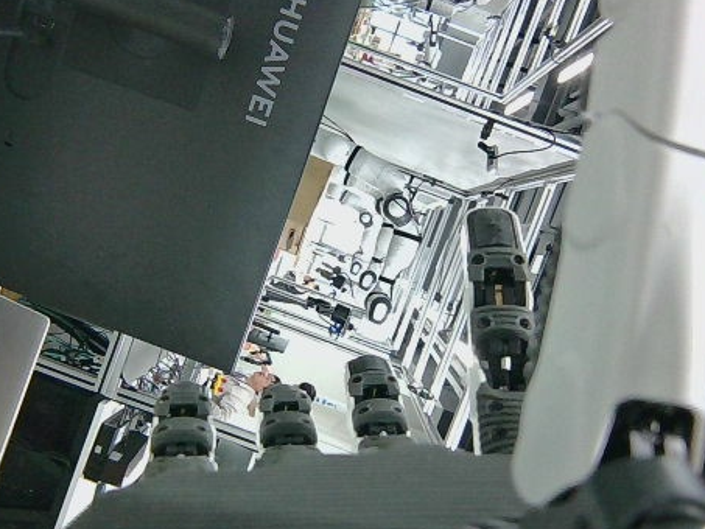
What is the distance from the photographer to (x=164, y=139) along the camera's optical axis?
1.972 feet

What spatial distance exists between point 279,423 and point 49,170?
48.5 centimetres

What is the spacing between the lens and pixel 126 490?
9.0 cm

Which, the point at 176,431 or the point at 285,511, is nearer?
the point at 285,511

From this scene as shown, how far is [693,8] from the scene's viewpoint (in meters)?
0.075

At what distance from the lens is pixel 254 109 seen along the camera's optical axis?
595mm

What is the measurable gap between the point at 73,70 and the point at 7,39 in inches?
2.43

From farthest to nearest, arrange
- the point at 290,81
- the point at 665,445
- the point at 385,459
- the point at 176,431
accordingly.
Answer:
1. the point at 290,81
2. the point at 176,431
3. the point at 385,459
4. the point at 665,445

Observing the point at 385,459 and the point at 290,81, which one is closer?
the point at 385,459

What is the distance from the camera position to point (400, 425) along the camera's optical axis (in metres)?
0.220

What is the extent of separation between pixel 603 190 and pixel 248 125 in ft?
1.786

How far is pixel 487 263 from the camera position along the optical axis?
0.197 meters

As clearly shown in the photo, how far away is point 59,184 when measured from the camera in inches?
24.23

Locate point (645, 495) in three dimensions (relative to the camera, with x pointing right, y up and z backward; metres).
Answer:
(0.026, -0.021, -0.066)

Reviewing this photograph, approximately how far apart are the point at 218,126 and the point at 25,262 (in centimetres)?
21.4

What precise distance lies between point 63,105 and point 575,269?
0.606 meters

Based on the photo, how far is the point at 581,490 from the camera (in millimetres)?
70

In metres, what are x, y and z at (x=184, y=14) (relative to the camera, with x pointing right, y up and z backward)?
(-0.121, 0.180, -0.517)

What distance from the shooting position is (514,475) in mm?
80

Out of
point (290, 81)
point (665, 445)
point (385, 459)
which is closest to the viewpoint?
point (665, 445)

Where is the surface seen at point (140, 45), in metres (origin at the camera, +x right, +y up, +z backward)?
(-0.174, 0.180, -0.589)

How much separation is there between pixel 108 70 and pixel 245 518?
0.579m

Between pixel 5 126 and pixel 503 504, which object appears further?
pixel 5 126
